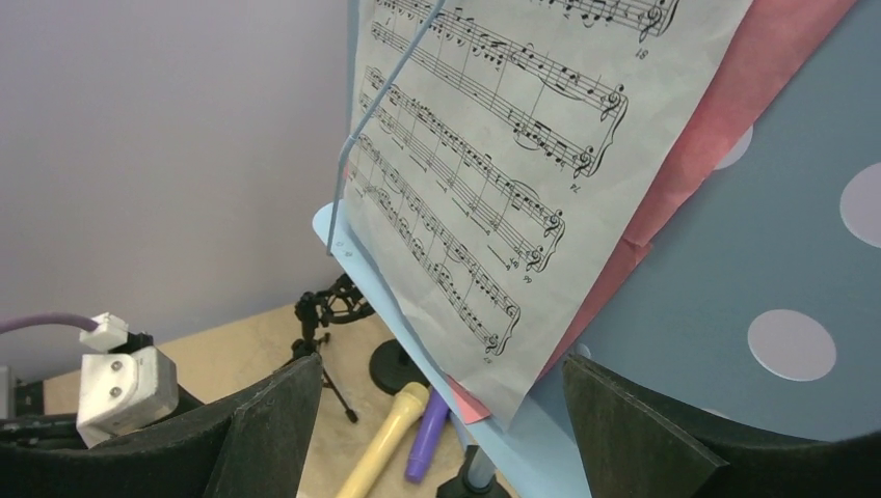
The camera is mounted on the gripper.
To shift a zoomed-in viewing window from the white page at (524, 129) over to the pink page at (784, 28), would the window move right or left? Answer: right
If a ripple spread out evenly in all directions from the camera, which object would it pass first, the white page at (524, 129) or the pink page at (784, 28)? Answer: the pink page
When pixel columns are numbered from the right, which object has the smaller column index, the white page at (524, 129) or the pink page at (784, 28)? Answer: the pink page
